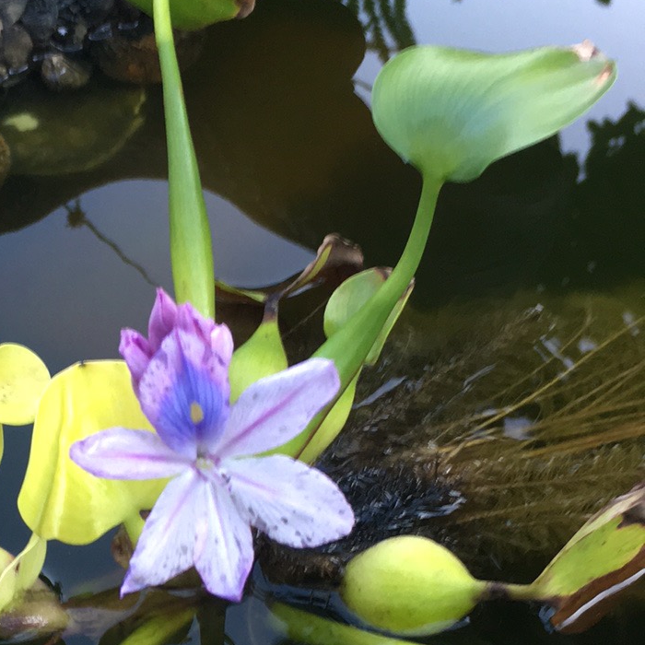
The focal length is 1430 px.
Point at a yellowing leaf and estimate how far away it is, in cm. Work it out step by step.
Location: (59, 474)
Edges: (68, 545), (97, 362)
Size in pixels = sqrt((97 - 68)^2 + (545 - 362)^2) = 185 px
True size ≈ 3.7 cm
Distance from the camera = focal length * true size / size in pixels = 1430 * 3.7 / 185 = 28.6 cm
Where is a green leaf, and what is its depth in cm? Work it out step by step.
Location: (483, 104)
Edges: (376, 123), (615, 77)
Size in pixels = sqrt((615 - 376)^2 + (123 - 77)^2) = 243 px
True size ≈ 5.0 cm
Distance from the camera = focal length * true size / size in pixels = 1430 * 5.0 / 243 = 29.4 cm
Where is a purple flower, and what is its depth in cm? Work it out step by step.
Location: (216, 454)
Edges: (160, 291), (238, 599)
Size in pixels = sqrt((238 - 160)^2 + (599 - 291)^2) = 318 px
True size ≈ 5.3 cm
Distance from the camera = focal length * true size / size in pixels = 1430 * 5.3 / 318 = 23.8 cm
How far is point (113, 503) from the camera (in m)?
0.294
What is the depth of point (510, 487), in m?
0.338
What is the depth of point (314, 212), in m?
0.452
